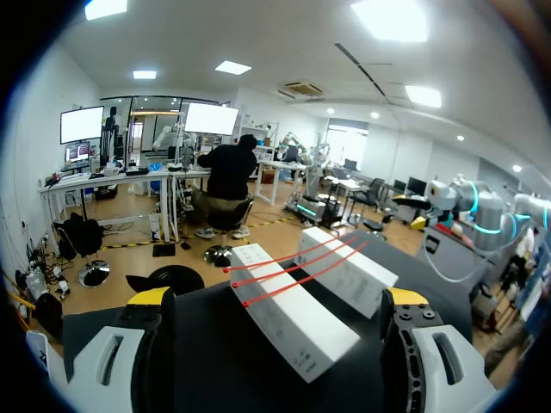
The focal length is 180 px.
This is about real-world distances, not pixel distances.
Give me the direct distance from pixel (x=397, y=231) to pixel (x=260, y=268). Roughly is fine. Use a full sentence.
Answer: In the real scene, pixel (x=397, y=231) and pixel (x=260, y=268) are separated by 3.9m, point to point.
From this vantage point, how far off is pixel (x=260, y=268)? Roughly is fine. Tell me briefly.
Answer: From the lens, pixel (x=260, y=268) is about 0.3m away.
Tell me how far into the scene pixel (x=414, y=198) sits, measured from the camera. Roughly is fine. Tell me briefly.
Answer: The camera sees pixel (x=414, y=198) at a depth of 0.5m.
